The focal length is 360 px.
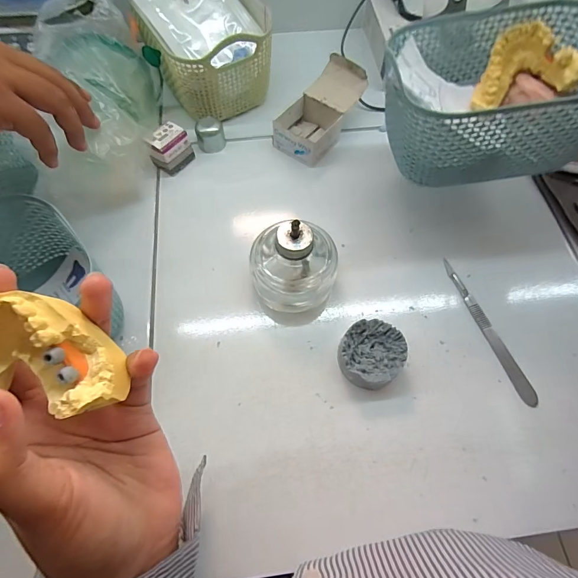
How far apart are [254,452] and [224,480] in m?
0.03

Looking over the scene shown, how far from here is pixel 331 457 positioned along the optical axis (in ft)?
0.90

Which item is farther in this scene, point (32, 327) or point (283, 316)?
point (283, 316)

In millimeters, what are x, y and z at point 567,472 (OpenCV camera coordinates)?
(210, 139, 273)

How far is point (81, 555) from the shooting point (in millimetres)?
139

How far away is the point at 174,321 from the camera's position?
325 mm

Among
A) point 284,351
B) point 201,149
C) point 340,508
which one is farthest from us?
point 201,149

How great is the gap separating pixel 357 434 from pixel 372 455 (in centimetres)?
1.8

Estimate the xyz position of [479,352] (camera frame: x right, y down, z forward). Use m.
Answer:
(0.162, 0.054, 0.308)

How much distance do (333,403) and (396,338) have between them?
0.241 feet

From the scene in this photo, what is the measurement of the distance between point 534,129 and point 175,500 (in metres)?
0.33

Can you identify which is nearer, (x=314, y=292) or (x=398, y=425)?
(x=398, y=425)

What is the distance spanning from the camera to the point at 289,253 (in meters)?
0.28

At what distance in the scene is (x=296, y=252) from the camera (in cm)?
27.5

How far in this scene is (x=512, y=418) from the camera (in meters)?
0.29

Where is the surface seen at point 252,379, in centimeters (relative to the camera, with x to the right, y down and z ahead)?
(-3.0, 7.4, 29.6)

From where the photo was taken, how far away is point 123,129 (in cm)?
32.6

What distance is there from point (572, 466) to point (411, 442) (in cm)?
12.3

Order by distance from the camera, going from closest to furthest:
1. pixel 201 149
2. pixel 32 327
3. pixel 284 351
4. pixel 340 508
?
pixel 32 327
pixel 340 508
pixel 284 351
pixel 201 149

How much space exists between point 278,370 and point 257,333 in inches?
1.48

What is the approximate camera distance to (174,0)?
0.39 metres

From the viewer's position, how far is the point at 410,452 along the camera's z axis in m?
0.27

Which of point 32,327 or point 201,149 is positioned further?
point 201,149
